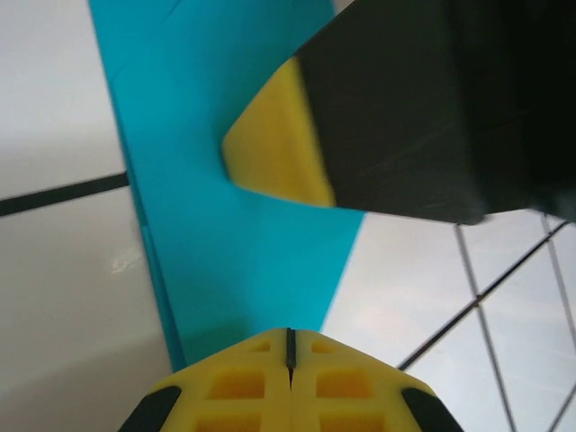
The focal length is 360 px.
How far away does the spot at 348,86 sit from the point where this was shot, in cm? Reply in plain English.
7.3 cm.
How far away does the spot at 134,37 sit from the point where this was shot, in cm? Reply in plain English.
9.9 cm.
How far away does the spot at 566,200 sit from the point where this was shot, in cm? Reply in plain English.
7.3 cm.
How far away does the spot at 472,353 sit from the point where this was shot, in cm? Reply in plain English.
17.4 cm.
How far away does the spot at 250,298 sit from the point where this was shot, in cm? Reply in plain English.
11.1 cm.
